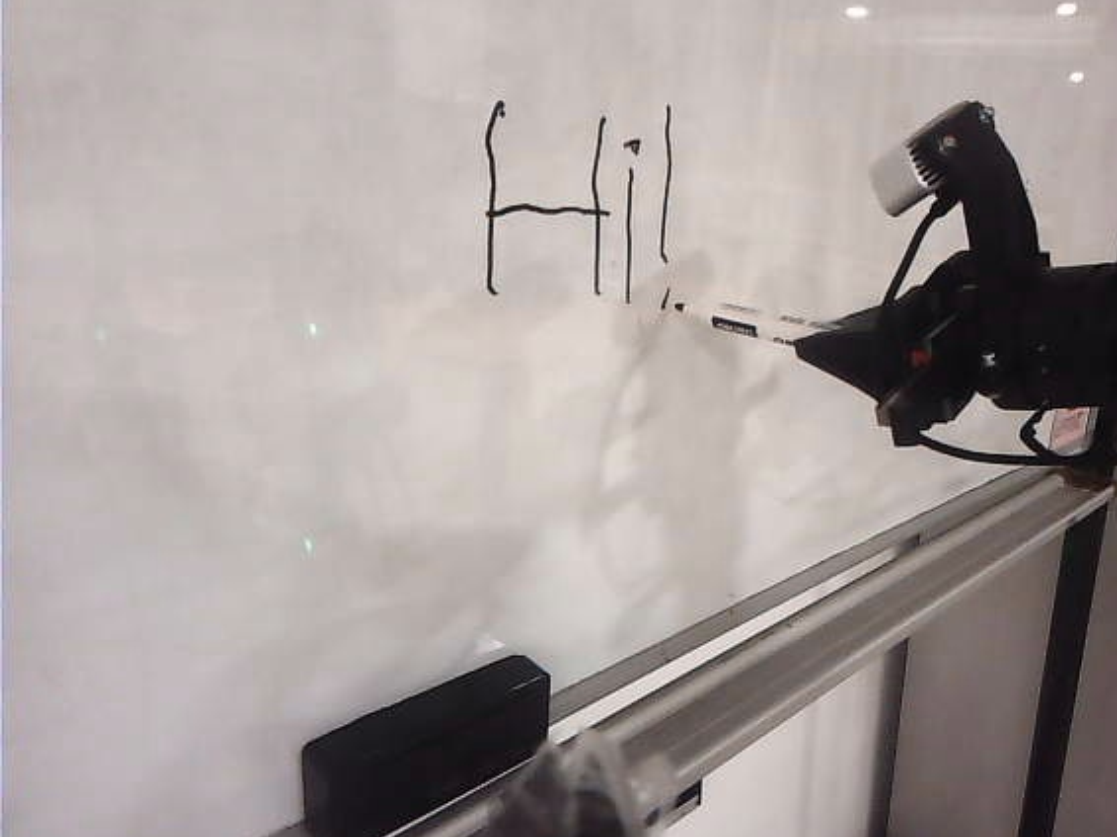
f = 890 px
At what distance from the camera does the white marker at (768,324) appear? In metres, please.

0.479m

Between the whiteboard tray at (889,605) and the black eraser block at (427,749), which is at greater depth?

the whiteboard tray

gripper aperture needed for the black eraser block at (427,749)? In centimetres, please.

5.6cm

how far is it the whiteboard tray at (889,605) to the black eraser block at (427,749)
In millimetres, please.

423mm

